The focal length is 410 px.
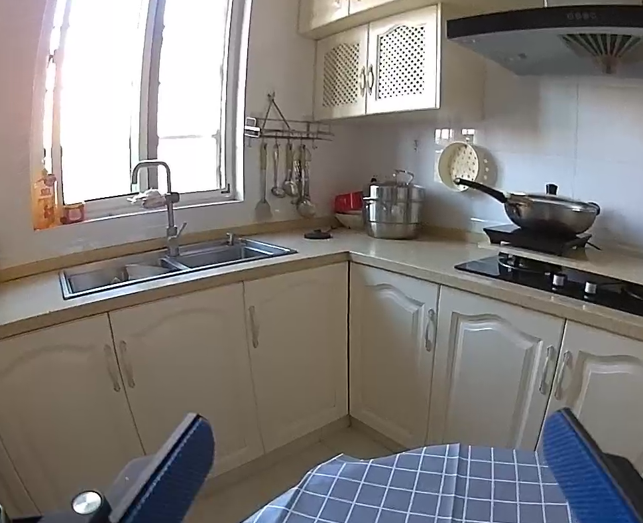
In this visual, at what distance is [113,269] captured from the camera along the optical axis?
53.22 inches

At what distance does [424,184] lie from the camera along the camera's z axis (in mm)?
1867

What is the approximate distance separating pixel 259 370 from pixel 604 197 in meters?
1.37

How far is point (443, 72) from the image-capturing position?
1380 mm

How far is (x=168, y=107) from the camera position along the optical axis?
1.64 meters

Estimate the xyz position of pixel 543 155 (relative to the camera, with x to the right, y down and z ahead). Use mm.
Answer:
(843, -433, 1385)

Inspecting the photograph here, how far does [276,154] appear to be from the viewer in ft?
6.18

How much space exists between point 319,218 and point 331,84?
67.3cm

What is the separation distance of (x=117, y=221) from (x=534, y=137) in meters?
1.67

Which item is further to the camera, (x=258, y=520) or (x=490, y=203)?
(x=490, y=203)

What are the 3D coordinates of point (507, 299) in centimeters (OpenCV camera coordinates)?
(49.4, 9.6, 100.8)

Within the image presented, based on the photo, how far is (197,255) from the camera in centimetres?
152.0

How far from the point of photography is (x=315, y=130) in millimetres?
1975

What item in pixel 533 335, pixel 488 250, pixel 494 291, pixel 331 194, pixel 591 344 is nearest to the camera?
pixel 591 344

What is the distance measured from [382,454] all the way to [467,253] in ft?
2.80

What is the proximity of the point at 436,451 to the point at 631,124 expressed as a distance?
132.9cm

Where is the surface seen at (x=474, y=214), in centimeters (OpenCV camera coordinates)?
(65.7, -21.2, 167.4)

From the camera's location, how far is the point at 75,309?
3.028 ft

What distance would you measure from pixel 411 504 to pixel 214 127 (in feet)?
5.82

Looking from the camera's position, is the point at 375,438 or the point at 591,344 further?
the point at 375,438

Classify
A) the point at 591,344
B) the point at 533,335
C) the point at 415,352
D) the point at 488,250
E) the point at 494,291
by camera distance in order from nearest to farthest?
the point at 591,344, the point at 533,335, the point at 494,291, the point at 415,352, the point at 488,250

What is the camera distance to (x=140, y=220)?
1527 millimetres
